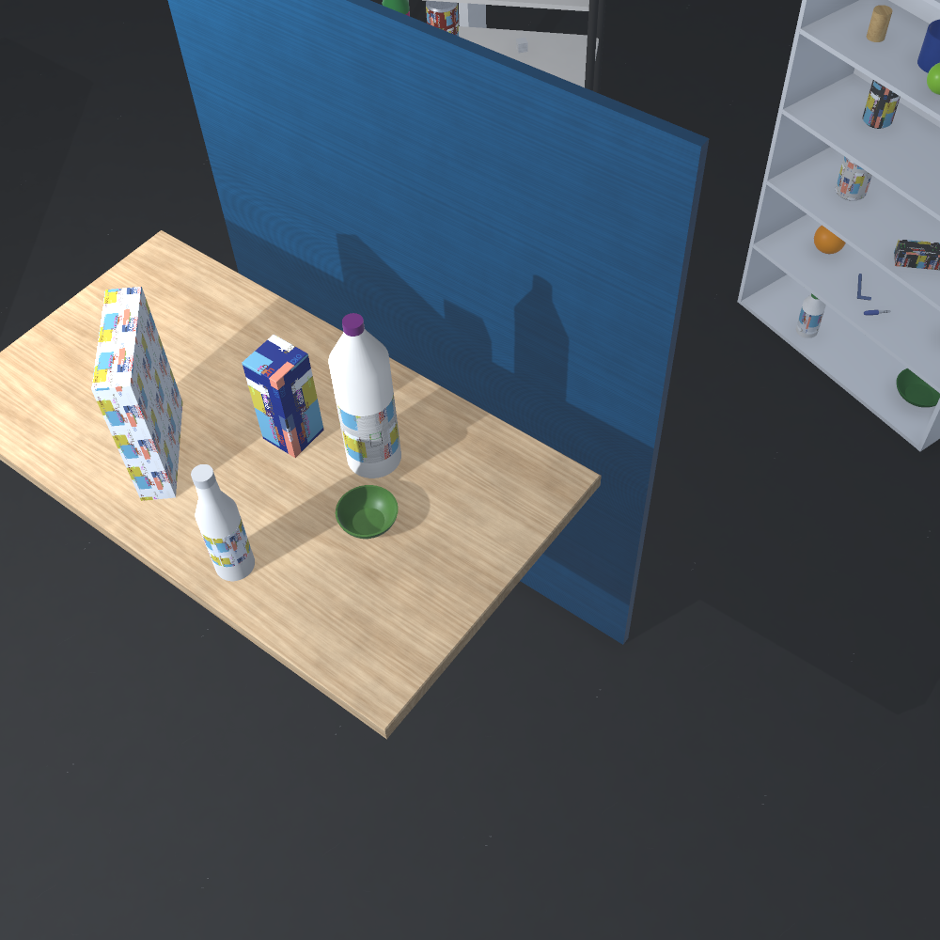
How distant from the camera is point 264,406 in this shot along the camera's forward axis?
179.8cm

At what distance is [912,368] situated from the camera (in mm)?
2696

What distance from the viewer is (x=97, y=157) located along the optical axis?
3.60 m

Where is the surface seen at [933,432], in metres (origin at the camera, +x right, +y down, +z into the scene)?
(1.118, -0.090, 2.777)

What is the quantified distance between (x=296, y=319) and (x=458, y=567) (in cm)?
60.1

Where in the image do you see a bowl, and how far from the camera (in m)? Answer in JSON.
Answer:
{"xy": [367, 511], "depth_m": 1.790}

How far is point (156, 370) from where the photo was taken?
177.1 centimetres

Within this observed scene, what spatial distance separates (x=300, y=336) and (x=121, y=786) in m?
1.03

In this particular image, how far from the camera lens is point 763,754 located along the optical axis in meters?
2.36

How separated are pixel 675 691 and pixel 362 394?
1140 millimetres

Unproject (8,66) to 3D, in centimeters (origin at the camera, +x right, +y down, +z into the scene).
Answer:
(-156.7, -137.2, 391.5)

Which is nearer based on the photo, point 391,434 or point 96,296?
point 391,434

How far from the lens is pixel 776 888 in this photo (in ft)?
7.21

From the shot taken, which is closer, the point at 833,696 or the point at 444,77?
the point at 444,77

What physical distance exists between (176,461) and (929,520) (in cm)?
176.5

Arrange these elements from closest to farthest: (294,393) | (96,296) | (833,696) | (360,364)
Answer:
(360,364) < (294,393) < (96,296) < (833,696)

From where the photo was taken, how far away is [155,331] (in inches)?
70.46

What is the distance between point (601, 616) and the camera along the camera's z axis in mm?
2496
